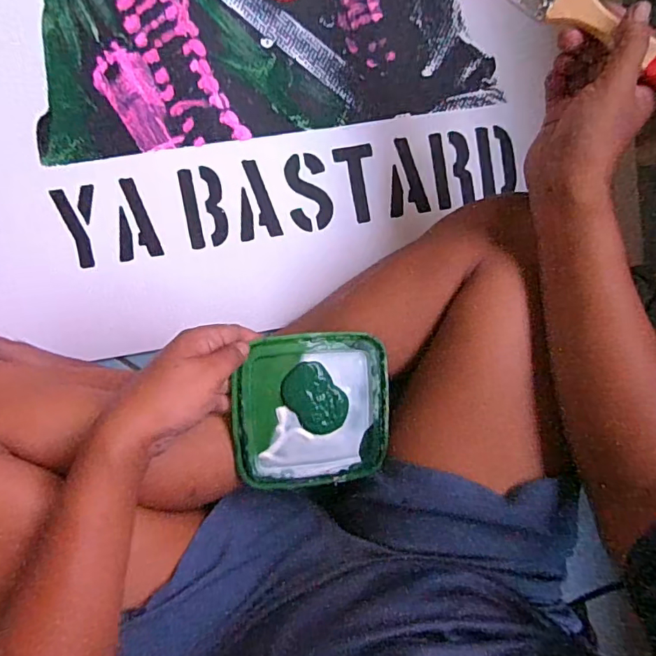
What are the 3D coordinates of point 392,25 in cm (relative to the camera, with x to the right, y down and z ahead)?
(6.6, -31.1, 49.6)

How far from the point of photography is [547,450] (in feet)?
1.244

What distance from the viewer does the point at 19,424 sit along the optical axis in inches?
12.98

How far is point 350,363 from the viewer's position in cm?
40.8

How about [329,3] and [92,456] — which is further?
[329,3]

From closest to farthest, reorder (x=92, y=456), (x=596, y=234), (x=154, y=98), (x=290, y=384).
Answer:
1. (x=92, y=456)
2. (x=596, y=234)
3. (x=290, y=384)
4. (x=154, y=98)

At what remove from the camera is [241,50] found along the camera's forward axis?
0.482 m

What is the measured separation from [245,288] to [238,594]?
10.93 inches

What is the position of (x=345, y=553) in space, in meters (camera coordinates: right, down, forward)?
(0.015, 0.185, 0.397)

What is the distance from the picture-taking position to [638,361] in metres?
0.339

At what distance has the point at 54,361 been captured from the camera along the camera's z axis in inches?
16.25

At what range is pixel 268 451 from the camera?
0.408 metres

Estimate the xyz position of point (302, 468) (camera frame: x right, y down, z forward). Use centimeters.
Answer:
(-2.2, 12.1, 41.4)

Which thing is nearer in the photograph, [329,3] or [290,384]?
[290,384]

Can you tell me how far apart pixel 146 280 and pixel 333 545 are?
31.2 cm

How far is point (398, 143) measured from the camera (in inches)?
20.13

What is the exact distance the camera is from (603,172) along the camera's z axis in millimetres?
333

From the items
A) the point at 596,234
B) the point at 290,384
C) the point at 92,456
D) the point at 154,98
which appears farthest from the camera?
the point at 154,98

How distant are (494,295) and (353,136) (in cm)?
23.5

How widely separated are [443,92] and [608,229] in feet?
0.852

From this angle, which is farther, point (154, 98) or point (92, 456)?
point (154, 98)

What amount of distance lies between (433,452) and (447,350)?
8.7 centimetres

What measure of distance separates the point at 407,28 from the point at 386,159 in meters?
0.134
